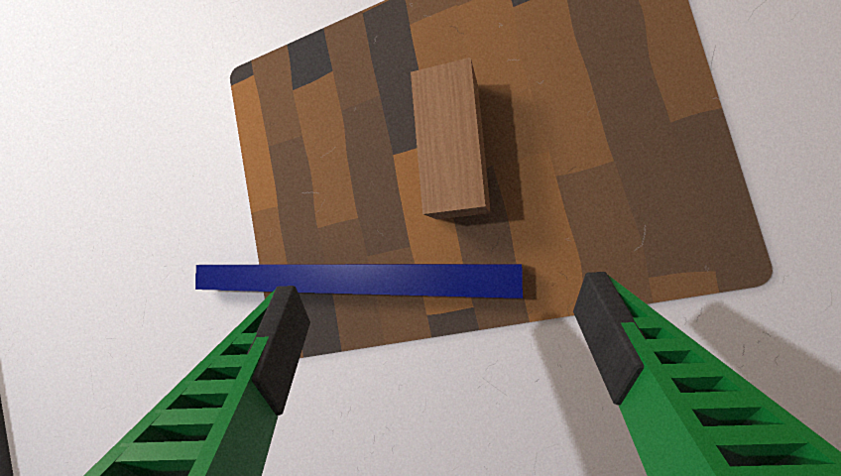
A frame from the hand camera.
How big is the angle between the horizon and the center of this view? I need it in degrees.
73
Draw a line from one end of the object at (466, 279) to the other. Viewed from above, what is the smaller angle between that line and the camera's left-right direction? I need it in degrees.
1
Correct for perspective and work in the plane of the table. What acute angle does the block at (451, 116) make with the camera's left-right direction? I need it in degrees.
85
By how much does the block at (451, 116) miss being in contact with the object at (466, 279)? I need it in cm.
3.1
